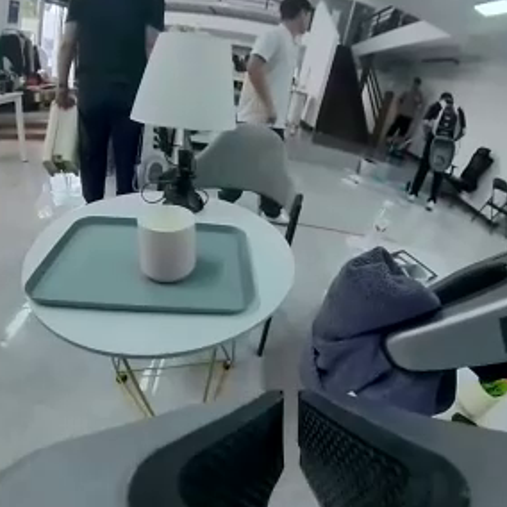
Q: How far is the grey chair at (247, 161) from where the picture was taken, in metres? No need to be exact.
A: 1.02 m
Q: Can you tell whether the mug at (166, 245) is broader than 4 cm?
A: Yes
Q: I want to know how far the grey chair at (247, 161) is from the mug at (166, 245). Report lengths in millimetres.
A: 772 mm
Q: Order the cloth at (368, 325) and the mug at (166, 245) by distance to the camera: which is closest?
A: The cloth
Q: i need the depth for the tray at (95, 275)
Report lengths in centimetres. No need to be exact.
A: 36 cm
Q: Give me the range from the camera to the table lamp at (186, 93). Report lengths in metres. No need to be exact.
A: 0.40 m
